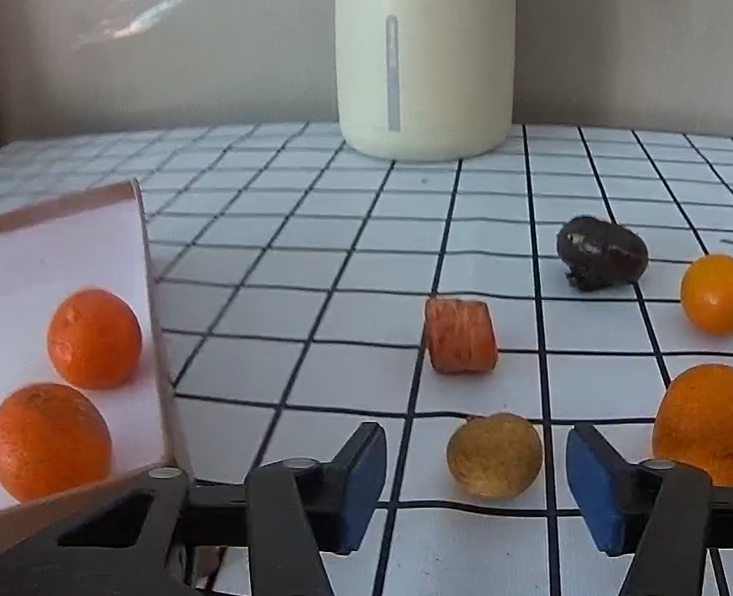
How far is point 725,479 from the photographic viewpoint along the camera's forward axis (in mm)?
145

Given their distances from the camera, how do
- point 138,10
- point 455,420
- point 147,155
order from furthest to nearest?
point 138,10
point 147,155
point 455,420

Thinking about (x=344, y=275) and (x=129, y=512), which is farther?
(x=344, y=275)

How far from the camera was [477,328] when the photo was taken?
8.41 inches

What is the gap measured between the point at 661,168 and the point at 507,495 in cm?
32.2

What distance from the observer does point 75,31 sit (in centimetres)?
57.0

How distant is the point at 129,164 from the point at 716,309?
0.448 m

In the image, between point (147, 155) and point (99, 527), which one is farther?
point (147, 155)

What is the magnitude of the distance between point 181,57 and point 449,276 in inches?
16.85

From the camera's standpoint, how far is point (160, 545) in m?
0.075

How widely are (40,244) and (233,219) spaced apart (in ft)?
0.393

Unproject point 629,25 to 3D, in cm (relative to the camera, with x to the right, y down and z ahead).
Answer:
(22.2, -24.1, 45.7)

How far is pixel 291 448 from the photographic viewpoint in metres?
0.200

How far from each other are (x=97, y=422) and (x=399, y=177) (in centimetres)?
27.3

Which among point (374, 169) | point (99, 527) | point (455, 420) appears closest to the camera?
point (99, 527)

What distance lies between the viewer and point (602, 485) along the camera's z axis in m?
0.096

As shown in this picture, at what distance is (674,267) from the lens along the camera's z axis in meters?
0.277

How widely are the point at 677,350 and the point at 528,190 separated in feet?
0.573

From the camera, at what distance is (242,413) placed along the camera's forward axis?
0.709ft

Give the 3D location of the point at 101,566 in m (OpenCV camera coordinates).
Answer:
(-0.036, 0.034, 0.069)

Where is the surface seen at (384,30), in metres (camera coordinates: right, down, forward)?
(0.007, -0.177, 0.376)

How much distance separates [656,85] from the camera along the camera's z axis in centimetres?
47.7

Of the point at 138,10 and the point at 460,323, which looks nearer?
the point at 460,323
